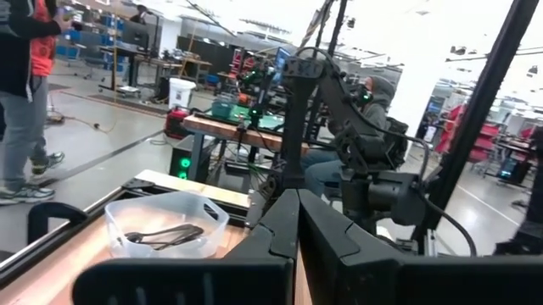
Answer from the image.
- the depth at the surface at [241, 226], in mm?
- ~671mm
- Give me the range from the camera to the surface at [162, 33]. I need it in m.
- ~4.889m
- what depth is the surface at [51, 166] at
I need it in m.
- ~2.411m
